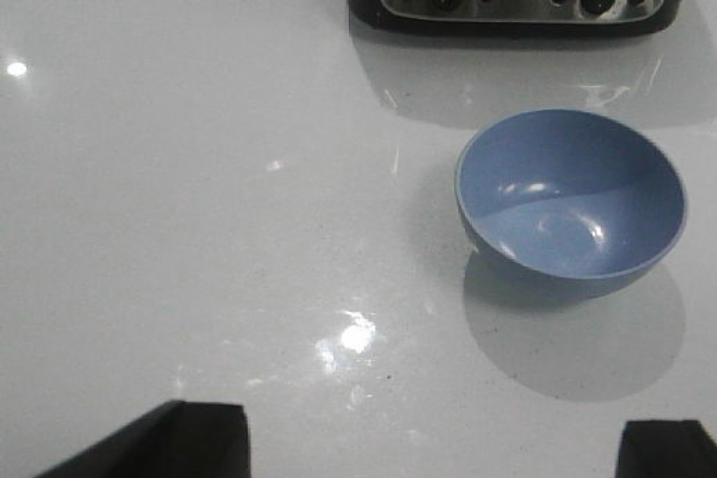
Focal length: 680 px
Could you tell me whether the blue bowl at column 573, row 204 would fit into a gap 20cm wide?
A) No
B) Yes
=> B
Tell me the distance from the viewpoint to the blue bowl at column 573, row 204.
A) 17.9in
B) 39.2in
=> A
